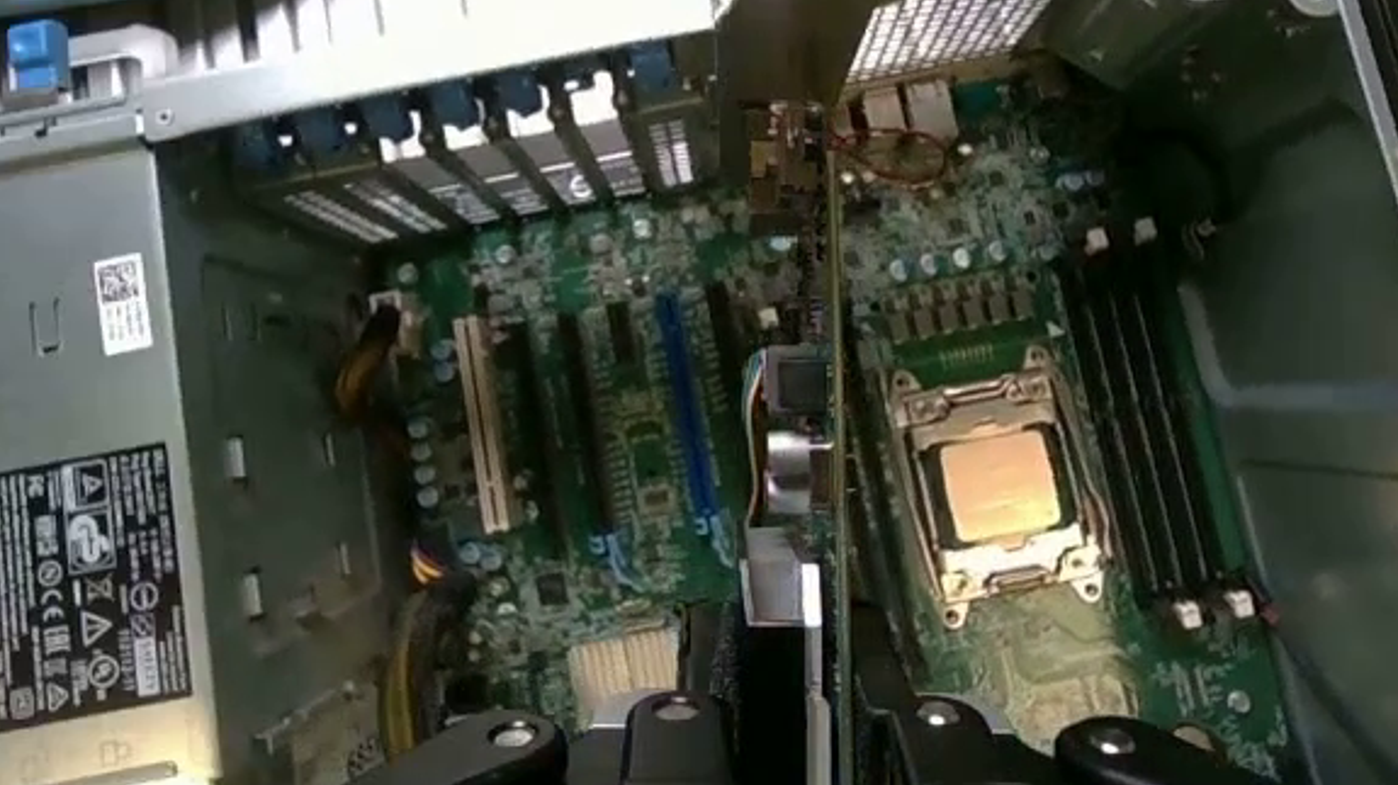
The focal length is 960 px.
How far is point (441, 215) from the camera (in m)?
0.38
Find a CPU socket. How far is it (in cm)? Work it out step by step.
Position in the image: (993, 470)
Opposite edges: (980, 382), (1018, 590)
Size in the image = √((1018 - 980)² + (590 - 382)²) = 211 px
True size ≈ 8.2 cm
Distance from the camera = focal length · true size / size in the image = 960 · 8.2 / 211 = 37.3 cm
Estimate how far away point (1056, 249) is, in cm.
39.7
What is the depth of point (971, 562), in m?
0.38
